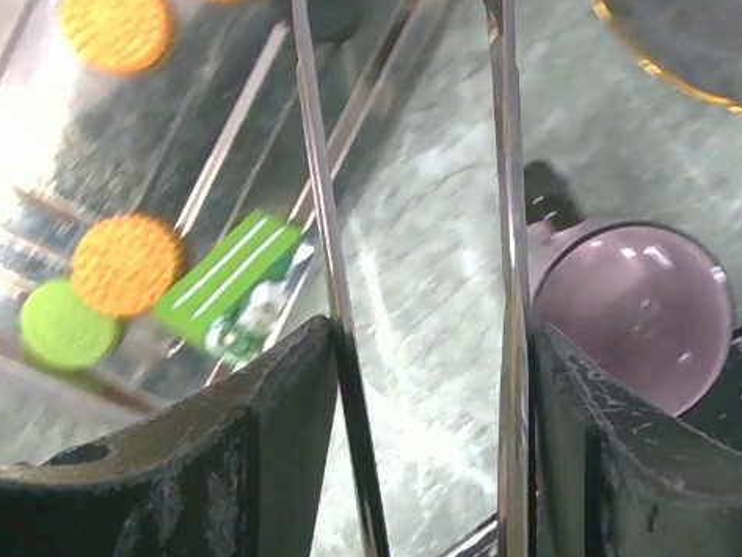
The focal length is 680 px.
Query: To place the green disc @ (x=66, y=325) at the green wrapped sweet, which direction across the image would it travel, left or right?
Result: Right.
Query: Does the straight-line distance between the gripper's fingertips and the black disc @ (x=333, y=2) exceed 470 millimetres? (Y/N)
Result: N.
Query: The green wrapped sweet remains still. In the picture, must the black disc @ (x=333, y=2) travel down or up to get to it?
Result: Down.
Query: To bring the green disc @ (x=66, y=325) over to the black disc @ (x=333, y=2), does the robot need to move it down or up in the image?
Result: Up.
Query: Would going 70 millimetres forward take the gripper's fingertips beyond the green wrapped sweet? (Y/N)
Result: N.
